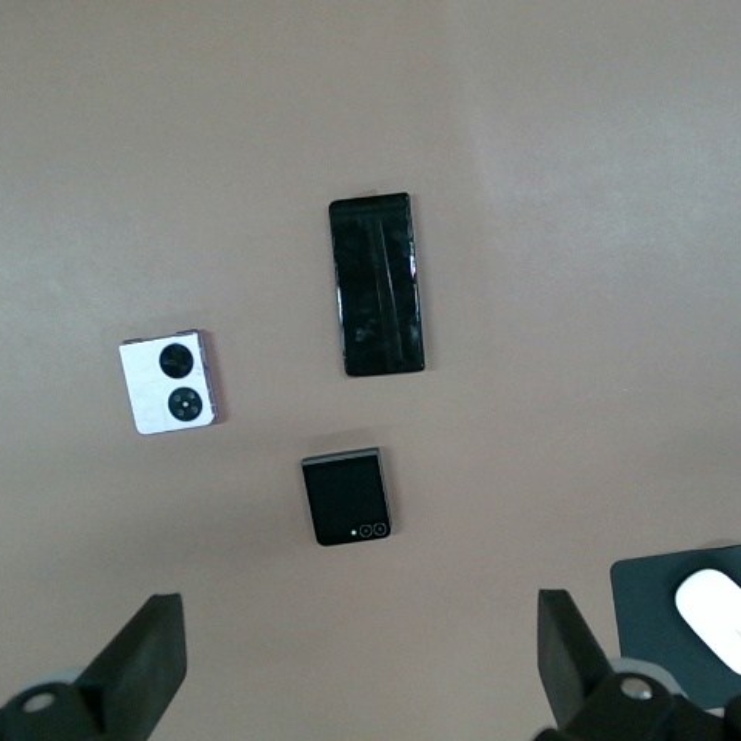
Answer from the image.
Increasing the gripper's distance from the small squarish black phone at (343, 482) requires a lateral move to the right.
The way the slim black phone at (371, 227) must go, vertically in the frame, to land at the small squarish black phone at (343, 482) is down.
